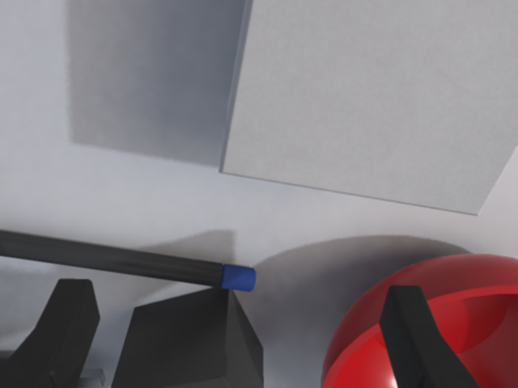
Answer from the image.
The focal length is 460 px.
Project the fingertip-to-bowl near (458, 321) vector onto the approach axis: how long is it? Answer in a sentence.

The along-axis distance from the fingertips to the bowl near (458, 321) works out to 0.036 meters.

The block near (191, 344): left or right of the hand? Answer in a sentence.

To bring the tool in line with the block near (191, 344), nudge it left.

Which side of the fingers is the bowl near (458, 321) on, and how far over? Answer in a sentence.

The horizontal offset in the image from the tool tip to the bowl near (458, 321) is 0.078 meters to the right.

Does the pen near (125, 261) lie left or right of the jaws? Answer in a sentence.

To reach the pen near (125, 261), the hand has to go left.

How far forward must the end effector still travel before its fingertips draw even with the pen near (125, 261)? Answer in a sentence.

Projected onto the approach axis, the distance from the fingertips to the pen near (125, 261) comes to 0.034 meters.

